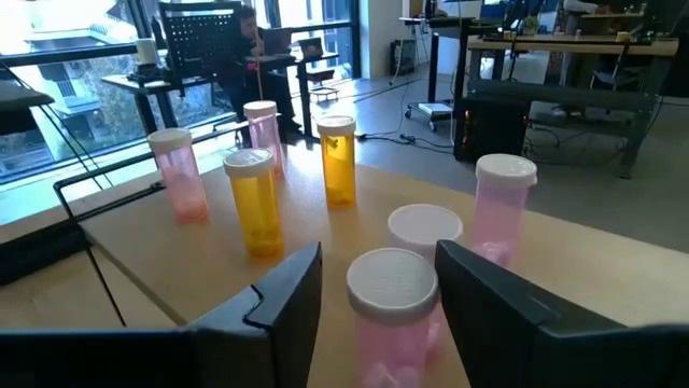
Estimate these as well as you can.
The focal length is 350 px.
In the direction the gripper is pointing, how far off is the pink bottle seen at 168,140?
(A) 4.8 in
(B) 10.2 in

A

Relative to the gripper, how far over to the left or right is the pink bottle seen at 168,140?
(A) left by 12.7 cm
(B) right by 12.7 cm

A

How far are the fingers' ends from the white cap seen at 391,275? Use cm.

1.0 cm

